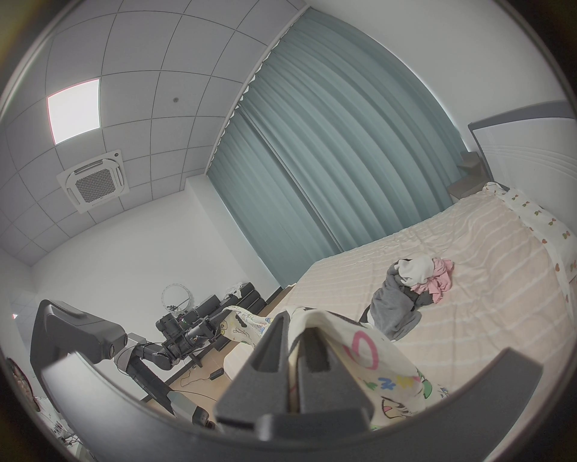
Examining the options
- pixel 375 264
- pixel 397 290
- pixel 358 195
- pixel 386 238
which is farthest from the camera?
pixel 358 195

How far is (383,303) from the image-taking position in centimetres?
53.4

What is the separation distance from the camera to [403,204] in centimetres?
127.8

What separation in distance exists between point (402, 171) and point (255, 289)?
281.8cm

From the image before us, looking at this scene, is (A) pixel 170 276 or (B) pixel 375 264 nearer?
(B) pixel 375 264

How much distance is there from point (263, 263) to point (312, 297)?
2041 mm

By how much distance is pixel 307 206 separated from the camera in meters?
1.93

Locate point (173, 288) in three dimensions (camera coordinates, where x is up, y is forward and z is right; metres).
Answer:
(-0.978, 2.183, -1.946)

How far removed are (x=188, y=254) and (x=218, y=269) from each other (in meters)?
0.64

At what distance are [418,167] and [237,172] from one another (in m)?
2.47

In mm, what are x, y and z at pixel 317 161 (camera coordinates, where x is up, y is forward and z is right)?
(765, 1612, 322)

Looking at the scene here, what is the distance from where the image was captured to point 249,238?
2972mm

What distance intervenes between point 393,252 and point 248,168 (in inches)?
85.41

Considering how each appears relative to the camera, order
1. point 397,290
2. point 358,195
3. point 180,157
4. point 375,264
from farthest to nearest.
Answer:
point 180,157 > point 358,195 > point 375,264 > point 397,290

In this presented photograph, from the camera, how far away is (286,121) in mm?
1592

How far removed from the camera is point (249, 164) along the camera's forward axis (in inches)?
86.52

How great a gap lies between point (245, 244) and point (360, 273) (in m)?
2.38

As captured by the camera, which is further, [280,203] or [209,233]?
[209,233]

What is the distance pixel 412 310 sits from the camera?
47.3 centimetres

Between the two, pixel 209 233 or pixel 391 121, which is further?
pixel 209 233

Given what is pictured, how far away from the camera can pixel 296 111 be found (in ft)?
4.83

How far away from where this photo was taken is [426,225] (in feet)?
2.98

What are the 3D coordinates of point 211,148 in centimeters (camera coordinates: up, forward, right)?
(150.8, 246.6, -140.7)
